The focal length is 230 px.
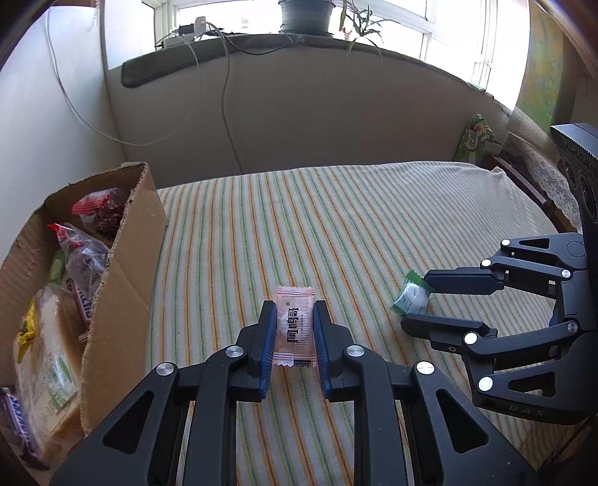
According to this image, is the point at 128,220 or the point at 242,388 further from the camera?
the point at 128,220

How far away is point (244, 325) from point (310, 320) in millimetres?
44

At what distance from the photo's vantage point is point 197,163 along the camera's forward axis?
530 mm

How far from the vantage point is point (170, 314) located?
0.440ft

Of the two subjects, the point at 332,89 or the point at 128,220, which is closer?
the point at 128,220

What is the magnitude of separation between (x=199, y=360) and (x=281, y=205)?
14.7 cm

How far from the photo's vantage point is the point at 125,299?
0.321 ft

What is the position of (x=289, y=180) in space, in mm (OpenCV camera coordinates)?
(-5, -71, 236)

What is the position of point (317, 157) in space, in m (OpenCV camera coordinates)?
(0.066, -0.255, 0.611)

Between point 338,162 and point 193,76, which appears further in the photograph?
point 338,162

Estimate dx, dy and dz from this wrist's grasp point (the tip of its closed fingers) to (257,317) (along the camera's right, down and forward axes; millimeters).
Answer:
(-23, 8, 8)

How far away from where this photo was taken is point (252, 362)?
74 millimetres

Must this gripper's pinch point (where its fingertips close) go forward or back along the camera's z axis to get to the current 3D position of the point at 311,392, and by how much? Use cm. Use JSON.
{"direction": "back", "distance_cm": 2.2}

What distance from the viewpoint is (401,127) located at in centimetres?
60.0

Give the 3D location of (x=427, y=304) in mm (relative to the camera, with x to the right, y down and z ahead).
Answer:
(99, 42, 147)

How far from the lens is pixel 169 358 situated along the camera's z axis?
114 mm

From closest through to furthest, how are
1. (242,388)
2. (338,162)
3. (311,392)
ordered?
(242,388) < (311,392) < (338,162)

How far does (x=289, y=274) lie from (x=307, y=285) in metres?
0.015

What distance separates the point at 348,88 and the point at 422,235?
0.491 m

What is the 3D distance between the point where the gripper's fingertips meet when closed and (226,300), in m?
0.047

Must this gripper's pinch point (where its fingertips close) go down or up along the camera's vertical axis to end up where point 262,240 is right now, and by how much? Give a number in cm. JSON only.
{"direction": "up", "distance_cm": 4.1}

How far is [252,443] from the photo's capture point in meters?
0.086

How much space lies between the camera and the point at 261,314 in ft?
0.345

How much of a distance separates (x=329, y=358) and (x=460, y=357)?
117 mm

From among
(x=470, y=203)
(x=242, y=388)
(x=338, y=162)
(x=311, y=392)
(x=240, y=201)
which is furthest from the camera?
(x=338, y=162)

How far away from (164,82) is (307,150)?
1.368 ft

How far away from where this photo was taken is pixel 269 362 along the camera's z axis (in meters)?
0.080
